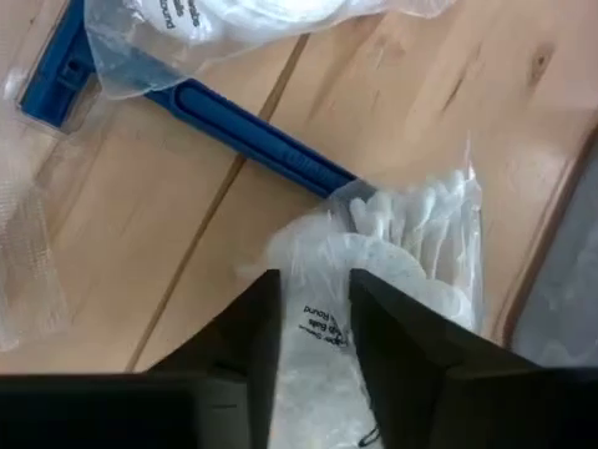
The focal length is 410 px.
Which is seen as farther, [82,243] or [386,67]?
[386,67]

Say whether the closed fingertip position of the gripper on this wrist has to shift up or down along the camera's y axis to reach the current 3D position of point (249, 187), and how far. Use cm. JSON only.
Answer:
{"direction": "up", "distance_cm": 2.9}

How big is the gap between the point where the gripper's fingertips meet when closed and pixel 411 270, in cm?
2.5

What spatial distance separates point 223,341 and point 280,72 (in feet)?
0.269

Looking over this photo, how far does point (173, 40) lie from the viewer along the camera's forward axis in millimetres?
84

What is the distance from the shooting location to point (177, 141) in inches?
4.35

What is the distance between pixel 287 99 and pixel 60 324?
0.292 feet

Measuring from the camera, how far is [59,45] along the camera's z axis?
0.090m

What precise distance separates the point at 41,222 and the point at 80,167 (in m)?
0.017

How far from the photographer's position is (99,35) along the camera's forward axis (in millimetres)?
80

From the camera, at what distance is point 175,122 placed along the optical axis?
11.0cm

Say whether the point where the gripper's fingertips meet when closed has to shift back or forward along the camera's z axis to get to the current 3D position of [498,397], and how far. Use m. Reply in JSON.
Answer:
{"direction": "back", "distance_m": 0.062}

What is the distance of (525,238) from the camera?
0.163 metres

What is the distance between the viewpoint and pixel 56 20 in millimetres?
96

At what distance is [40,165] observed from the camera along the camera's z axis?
9.9 cm

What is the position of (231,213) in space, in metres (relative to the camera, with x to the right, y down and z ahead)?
(-0.020, -0.003, 0.119)

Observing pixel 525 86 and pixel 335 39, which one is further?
pixel 525 86

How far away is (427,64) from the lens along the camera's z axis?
0.445 feet

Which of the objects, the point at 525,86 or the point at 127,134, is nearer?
the point at 127,134

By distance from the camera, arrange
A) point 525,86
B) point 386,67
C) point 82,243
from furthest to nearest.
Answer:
point 525,86 → point 386,67 → point 82,243

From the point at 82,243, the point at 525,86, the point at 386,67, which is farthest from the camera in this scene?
the point at 525,86

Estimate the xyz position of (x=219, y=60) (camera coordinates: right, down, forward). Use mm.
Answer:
(-22, -45, 109)

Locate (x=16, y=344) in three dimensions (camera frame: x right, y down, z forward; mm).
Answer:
(-74, 31, 103)

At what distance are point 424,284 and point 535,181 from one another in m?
0.083

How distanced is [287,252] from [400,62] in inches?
2.87

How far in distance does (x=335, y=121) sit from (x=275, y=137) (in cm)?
2.6

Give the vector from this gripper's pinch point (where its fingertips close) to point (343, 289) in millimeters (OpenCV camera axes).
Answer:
(5, -1, -3)
